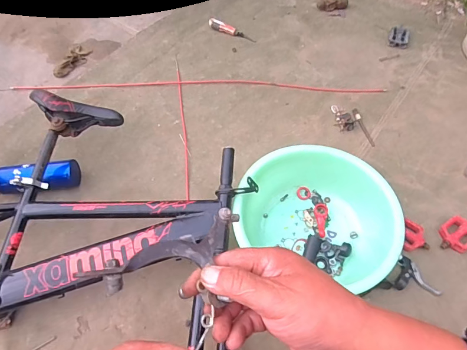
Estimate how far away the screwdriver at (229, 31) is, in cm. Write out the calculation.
Opposite edges: (208, 21), (254, 42)
Actual size across the line of sight: about 18.5 cm
Size in the image = sqrt((254 - 208)^2 + (42 - 21)^2) = 51 px
Focal length: about 340 px
Distance from the camera = focal length * actual size / size in the image = 340 * 18.5 / 51 = 123.3 cm
